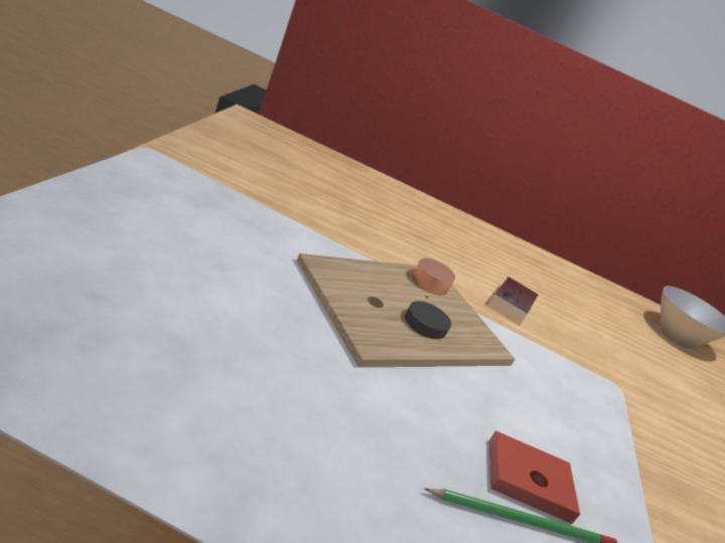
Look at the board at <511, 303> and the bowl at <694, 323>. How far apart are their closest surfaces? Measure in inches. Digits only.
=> 7
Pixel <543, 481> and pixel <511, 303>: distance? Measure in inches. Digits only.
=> 10
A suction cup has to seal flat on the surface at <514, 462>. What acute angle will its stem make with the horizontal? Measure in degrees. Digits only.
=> 90
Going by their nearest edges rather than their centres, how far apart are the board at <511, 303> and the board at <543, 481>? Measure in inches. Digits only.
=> 8
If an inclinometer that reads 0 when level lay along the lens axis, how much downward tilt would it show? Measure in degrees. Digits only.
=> 27
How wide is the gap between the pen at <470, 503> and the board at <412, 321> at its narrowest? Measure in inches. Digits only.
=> 5
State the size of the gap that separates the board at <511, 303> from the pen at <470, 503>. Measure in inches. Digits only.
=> 10
